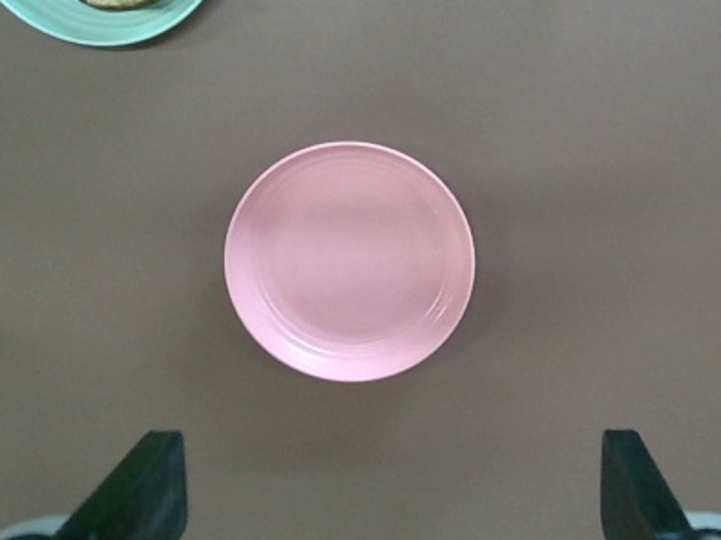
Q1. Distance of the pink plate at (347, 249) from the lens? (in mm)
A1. The camera is 584 mm from the pink plate at (347, 249).

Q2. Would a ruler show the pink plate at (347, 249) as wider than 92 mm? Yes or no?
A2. Yes.

